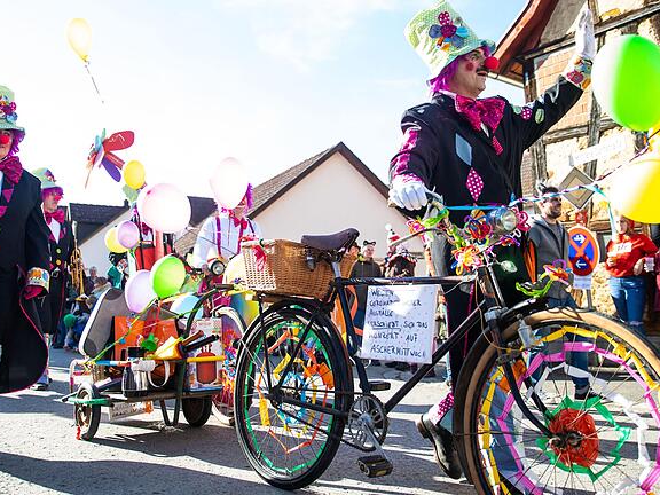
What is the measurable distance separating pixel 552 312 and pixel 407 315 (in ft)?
2.31

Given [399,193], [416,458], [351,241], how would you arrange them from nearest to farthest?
1. [399,193]
2. [351,241]
3. [416,458]

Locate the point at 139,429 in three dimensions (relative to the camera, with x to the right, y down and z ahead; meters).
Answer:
(-1.40, 1.33, 4.74)

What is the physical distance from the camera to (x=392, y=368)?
28.1 ft

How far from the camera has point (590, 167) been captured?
9.20 metres

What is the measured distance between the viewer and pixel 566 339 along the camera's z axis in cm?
232

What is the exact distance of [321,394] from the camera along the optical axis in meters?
3.16

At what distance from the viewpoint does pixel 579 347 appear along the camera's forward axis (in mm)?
2268

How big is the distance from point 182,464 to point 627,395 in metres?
2.48

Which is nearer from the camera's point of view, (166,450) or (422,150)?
(422,150)

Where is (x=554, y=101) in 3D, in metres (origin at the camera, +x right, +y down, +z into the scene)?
(1.13, -0.74, 3.27)

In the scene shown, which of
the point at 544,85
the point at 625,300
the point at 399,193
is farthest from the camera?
the point at 544,85

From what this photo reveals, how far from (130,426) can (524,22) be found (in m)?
8.27

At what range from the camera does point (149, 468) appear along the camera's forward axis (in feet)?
11.7

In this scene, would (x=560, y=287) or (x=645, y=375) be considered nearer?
(x=645, y=375)

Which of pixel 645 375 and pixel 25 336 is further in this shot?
pixel 25 336

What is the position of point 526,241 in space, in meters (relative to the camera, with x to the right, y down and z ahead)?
(0.88, -0.03, 2.89)

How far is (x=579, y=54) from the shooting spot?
3121 mm

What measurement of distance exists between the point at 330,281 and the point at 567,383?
1.28m

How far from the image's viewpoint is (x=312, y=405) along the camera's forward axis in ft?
10.2

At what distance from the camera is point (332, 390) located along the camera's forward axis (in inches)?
121

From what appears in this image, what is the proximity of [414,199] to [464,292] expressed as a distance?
1.96ft

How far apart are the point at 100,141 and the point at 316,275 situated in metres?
3.77
